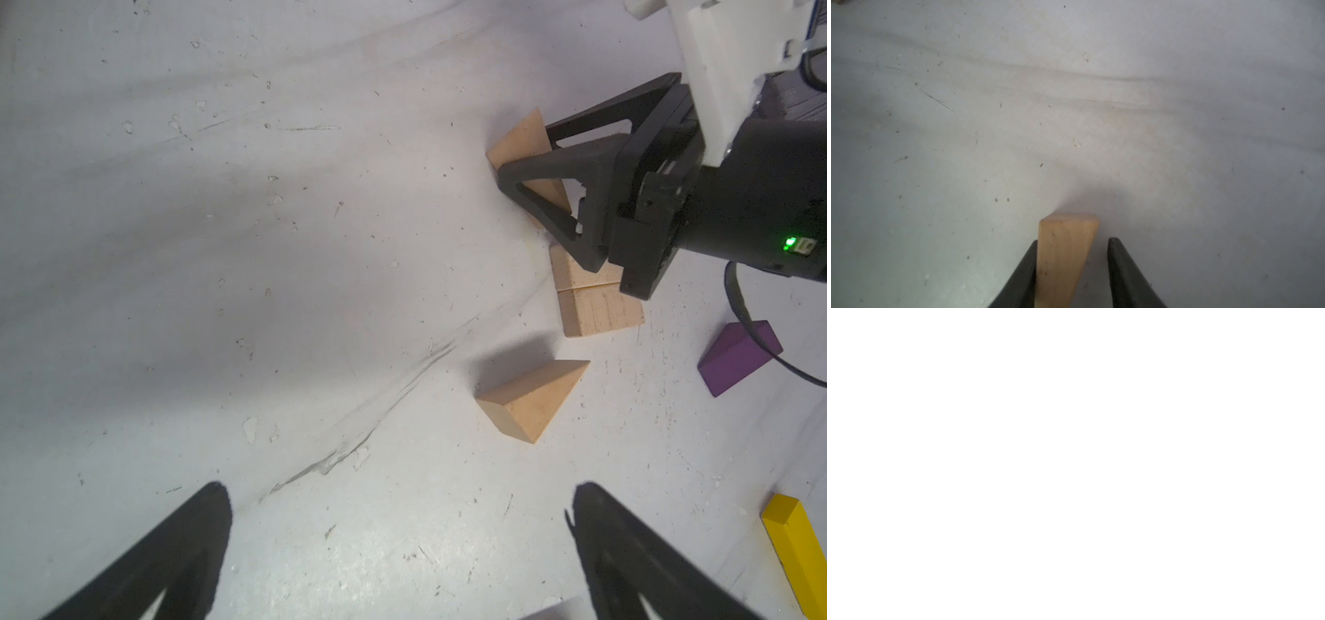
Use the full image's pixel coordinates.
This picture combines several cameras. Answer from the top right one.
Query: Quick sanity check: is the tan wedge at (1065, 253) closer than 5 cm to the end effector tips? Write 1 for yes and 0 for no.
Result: 1
